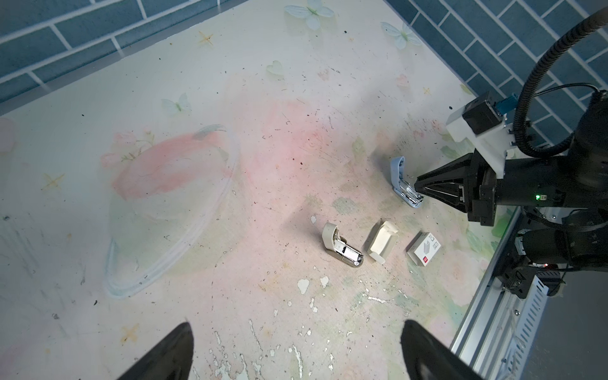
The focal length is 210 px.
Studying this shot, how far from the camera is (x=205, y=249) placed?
12.29 inches

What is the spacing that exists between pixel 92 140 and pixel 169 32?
0.232 meters

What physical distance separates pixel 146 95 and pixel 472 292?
660 mm

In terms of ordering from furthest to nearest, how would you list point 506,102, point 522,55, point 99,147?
point 522,55
point 99,147
point 506,102

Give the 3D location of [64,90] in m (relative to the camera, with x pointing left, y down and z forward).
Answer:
(0.350, -0.166, 0.323)

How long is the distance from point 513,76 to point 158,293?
84.5cm

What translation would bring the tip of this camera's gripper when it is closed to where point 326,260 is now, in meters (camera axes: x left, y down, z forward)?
(-0.049, 0.031, 0.254)

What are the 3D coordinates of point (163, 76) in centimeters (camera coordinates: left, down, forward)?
(22.6, -20.9, 36.6)

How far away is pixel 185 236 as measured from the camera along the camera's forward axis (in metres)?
0.311

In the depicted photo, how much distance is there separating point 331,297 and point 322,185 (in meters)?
0.174

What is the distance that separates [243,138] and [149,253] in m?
0.215

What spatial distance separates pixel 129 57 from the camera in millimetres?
361

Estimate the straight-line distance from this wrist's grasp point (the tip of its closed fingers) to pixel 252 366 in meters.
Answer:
0.253

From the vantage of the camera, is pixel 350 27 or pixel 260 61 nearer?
pixel 260 61

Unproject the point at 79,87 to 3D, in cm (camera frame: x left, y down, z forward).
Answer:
(33.4, -17.4, 33.0)

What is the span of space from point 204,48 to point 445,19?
23.55 inches

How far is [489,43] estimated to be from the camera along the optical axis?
1.687 ft

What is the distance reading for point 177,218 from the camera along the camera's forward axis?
1.029 ft

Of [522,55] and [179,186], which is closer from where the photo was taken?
[179,186]

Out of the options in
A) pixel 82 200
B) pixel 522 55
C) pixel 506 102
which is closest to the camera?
pixel 506 102

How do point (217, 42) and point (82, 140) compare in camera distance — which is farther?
point (217, 42)

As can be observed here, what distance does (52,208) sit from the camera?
0.283 metres

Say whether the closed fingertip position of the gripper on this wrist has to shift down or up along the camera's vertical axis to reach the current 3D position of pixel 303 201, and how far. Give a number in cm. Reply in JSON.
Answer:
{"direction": "up", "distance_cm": 5.8}

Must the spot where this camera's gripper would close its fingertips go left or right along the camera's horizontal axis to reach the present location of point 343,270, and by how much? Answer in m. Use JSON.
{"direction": "right", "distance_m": 0.079}

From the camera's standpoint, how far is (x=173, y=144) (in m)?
0.340

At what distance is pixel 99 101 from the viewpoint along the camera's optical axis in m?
0.331

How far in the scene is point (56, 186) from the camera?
0.953 feet
